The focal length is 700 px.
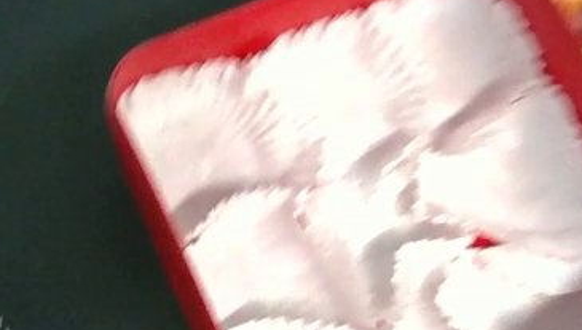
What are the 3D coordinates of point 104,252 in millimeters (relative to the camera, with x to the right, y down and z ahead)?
(-79, 37, 287)

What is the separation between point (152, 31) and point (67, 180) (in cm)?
8.1

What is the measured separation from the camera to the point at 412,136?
0.308m

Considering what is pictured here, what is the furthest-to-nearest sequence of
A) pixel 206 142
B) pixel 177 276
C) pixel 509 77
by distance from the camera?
pixel 509 77
pixel 206 142
pixel 177 276

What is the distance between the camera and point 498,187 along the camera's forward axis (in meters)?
0.304

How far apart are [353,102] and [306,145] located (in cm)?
2.9

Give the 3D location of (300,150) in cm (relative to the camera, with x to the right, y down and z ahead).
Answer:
(0.4, -0.5, 29.9)

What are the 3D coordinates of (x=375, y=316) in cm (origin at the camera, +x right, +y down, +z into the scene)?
(3.4, 6.1, 27.5)

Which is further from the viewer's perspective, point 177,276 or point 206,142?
point 206,142

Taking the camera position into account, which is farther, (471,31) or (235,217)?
(471,31)

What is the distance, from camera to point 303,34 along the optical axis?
0.305 meters

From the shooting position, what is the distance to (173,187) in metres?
0.286

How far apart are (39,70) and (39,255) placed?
0.085 m

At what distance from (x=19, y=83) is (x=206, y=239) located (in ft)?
0.378

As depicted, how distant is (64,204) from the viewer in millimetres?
292

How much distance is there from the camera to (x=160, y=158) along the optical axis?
0.286 meters

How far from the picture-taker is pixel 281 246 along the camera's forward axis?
28.0 cm

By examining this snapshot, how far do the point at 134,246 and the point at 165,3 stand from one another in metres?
0.117

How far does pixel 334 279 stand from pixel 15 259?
13.2cm

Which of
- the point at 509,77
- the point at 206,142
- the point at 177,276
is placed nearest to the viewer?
the point at 177,276

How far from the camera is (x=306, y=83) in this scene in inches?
12.08

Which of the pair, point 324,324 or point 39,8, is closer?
point 324,324

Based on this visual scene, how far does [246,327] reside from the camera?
0.870 ft
